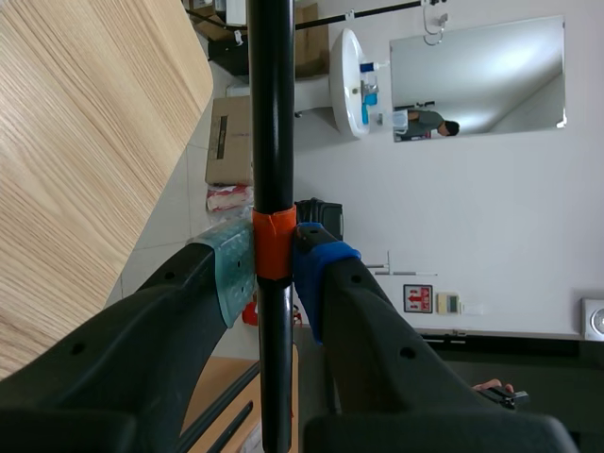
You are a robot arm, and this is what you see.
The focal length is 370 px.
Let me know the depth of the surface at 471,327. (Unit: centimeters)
around 217.7 cm
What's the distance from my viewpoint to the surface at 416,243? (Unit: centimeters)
around 223.2 cm
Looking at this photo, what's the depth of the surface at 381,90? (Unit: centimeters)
around 222.5 cm
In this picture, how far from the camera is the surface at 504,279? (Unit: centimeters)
around 210.8 cm
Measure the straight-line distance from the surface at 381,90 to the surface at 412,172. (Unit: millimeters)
around 532 mm
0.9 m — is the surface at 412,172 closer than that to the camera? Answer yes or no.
no
